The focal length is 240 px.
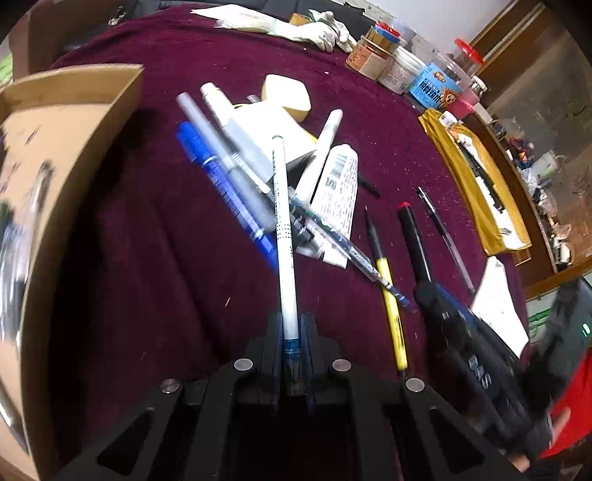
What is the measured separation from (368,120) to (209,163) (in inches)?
9.78

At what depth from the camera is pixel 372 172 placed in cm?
23.4

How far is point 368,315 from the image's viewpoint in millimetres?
156

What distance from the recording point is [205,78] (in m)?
0.203

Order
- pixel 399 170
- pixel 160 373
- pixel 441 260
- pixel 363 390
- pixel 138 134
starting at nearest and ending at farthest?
pixel 363 390
pixel 160 373
pixel 138 134
pixel 441 260
pixel 399 170

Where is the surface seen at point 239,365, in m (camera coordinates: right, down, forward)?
(-0.020, 0.044, 0.074)

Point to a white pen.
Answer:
[283, 236]

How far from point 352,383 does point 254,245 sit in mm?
99

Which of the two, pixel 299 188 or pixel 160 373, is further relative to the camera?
pixel 299 188

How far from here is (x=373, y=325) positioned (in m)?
0.154

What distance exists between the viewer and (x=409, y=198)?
0.806 feet

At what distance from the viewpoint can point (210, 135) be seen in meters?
0.152

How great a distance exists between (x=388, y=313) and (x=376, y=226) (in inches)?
2.99

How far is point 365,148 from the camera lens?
25.3cm

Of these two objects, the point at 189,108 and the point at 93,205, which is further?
the point at 189,108

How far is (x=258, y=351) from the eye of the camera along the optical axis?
0.281ft

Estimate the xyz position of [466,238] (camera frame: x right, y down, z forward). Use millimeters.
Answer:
(248, -7, 282)

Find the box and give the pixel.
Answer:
(74, 151)
